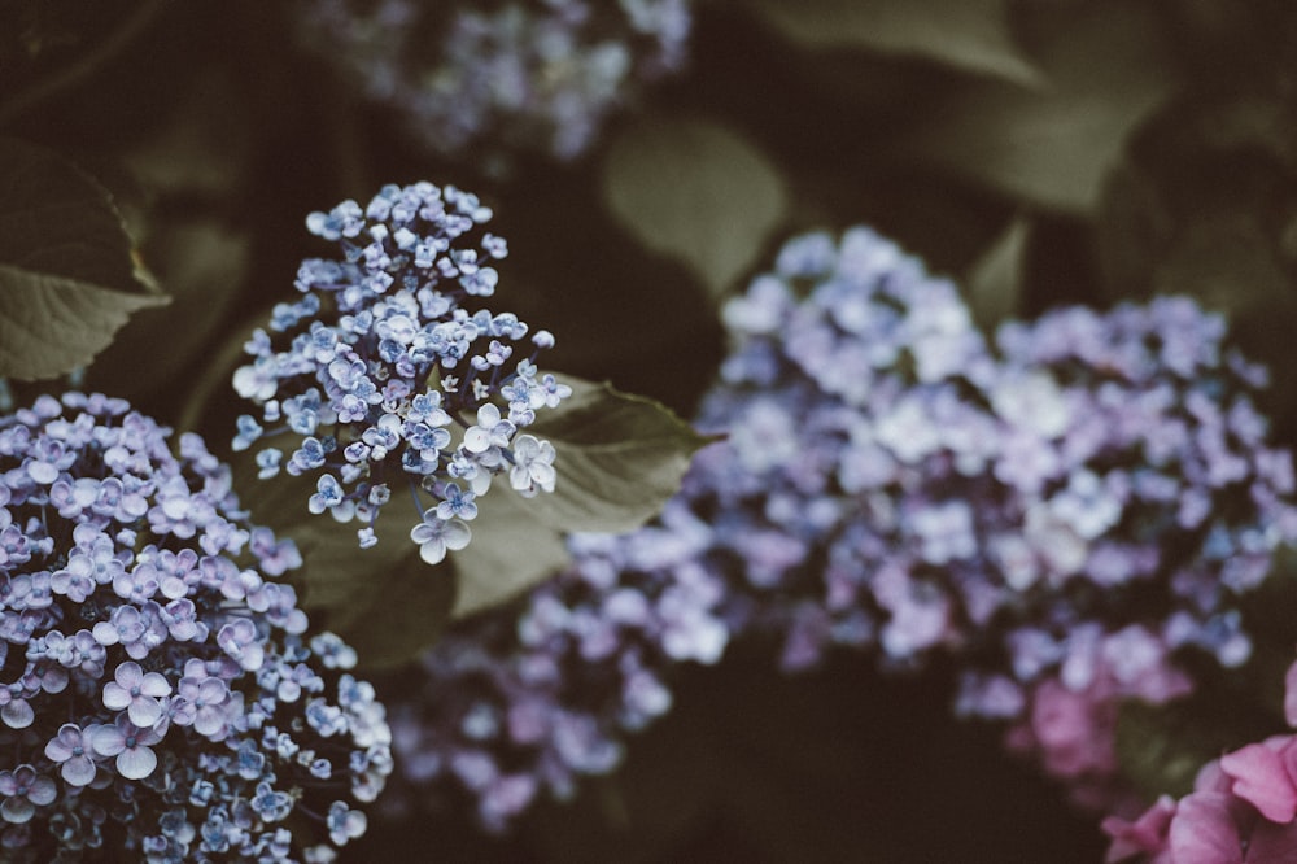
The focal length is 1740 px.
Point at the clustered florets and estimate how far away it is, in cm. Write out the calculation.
Pixel: (402, 370)
Edge pixels: (387, 186), (426, 559)
Apparent size = sqrt((426 - 387)^2 + (559 - 186)^2) = 375 px
True size ≈ 11.4 cm
Depth = focal length * true size / apparent size = 1740 * 11.4 / 375 = 52.9 cm
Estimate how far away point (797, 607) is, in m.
0.765
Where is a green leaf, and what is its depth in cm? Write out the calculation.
Pixel: (585, 491)
Edge pixels: (455, 600), (666, 410)
Apparent size = sqrt((666 - 455)^2 + (600 - 410)^2) = 284 px
True size ≈ 9.5 cm
Depth = focal length * true size / apparent size = 1740 * 9.5 / 284 = 58.2 cm
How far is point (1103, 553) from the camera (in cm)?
71.2
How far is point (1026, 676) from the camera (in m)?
0.731
